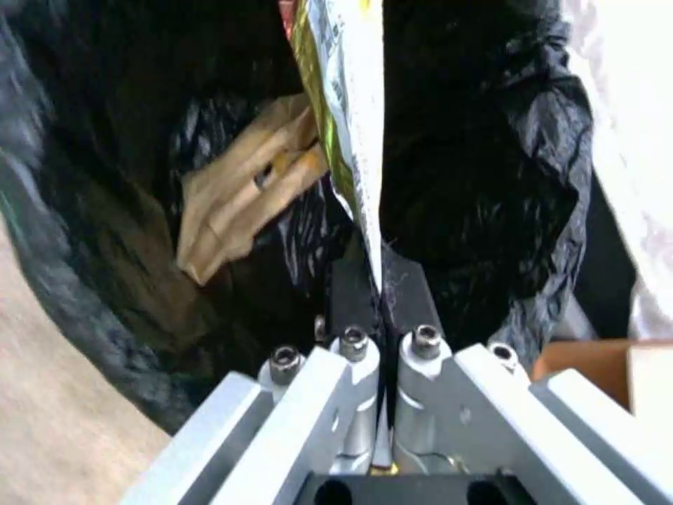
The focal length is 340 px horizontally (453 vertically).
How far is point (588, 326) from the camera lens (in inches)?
34.92

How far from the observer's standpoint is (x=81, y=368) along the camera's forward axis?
0.333 m

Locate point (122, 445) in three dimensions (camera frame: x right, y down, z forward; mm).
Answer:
(-223, 149, 350)

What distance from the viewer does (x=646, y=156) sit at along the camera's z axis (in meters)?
0.577

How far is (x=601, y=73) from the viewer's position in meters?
0.534

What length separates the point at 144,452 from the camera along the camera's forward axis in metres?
0.362

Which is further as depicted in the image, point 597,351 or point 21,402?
point 597,351

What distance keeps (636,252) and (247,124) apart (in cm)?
77.4

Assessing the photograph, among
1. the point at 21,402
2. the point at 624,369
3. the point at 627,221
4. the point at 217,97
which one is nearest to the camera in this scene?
the point at 21,402

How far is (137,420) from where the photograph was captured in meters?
0.361

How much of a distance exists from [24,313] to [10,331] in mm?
14

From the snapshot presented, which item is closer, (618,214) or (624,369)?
(618,214)

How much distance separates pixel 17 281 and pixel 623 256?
98.7 centimetres

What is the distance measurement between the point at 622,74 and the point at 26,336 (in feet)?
2.614

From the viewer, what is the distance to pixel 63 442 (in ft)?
1.043

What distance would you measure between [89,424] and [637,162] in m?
0.844

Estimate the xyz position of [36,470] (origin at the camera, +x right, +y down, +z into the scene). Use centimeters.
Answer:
(-27.0, 14.6, 30.4)

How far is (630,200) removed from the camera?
636 millimetres

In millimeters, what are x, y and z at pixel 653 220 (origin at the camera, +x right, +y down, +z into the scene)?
(591, -46, 634)

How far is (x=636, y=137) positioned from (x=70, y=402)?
83.3 centimetres

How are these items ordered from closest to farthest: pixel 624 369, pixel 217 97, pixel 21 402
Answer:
pixel 21 402 → pixel 217 97 → pixel 624 369

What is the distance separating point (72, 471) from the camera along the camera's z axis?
0.321m
